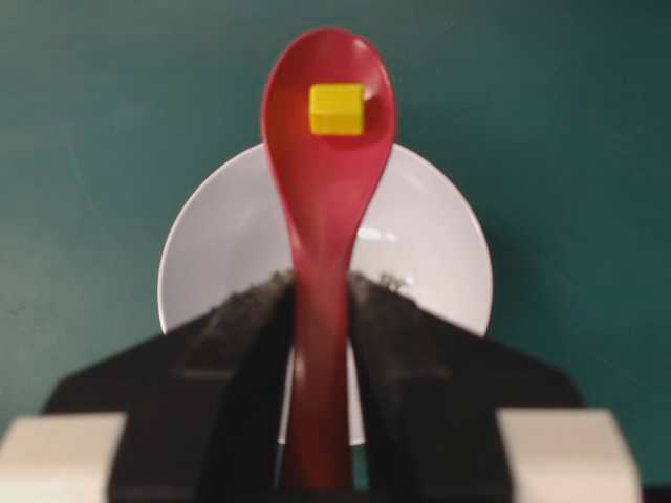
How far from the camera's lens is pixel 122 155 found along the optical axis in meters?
0.407

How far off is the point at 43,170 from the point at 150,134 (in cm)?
6.7

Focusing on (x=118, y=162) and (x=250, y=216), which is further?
(x=118, y=162)

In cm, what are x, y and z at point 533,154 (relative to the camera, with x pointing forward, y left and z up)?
(39.7, -11.8, 6.2)

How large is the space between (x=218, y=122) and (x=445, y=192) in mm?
161

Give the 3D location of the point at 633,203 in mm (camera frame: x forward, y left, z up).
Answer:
(384, -171, 33)

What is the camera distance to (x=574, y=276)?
37.1 cm

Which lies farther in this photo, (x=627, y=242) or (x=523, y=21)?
(x=523, y=21)

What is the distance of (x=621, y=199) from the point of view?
0.386 meters

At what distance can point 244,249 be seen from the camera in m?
0.352

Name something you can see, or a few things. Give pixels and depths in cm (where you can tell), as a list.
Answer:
- spoon [324,198]
- bowl [430,252]: 34.4 cm
- block [338,108]

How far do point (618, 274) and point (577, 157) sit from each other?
7.3 cm

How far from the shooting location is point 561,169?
0.393 meters

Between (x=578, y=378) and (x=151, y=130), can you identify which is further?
(x=151, y=130)

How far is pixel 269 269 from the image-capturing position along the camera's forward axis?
1.178 feet

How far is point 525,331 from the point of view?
1.188ft

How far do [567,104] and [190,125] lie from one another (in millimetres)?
227

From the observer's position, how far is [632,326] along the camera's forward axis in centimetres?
36.1
